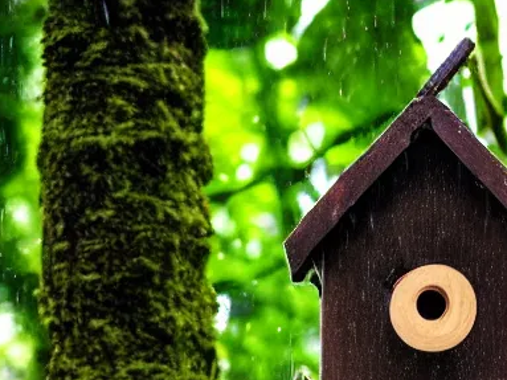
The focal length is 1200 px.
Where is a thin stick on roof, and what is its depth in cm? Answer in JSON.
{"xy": [448, 69], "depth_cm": 70.3}
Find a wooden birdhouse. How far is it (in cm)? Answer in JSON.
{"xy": [432, 299], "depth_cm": 71.8}
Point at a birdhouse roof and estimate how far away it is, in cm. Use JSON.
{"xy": [465, 154], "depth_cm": 69.2}
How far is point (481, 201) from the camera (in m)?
0.715
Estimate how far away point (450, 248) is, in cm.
71.0
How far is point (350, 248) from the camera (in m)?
0.724
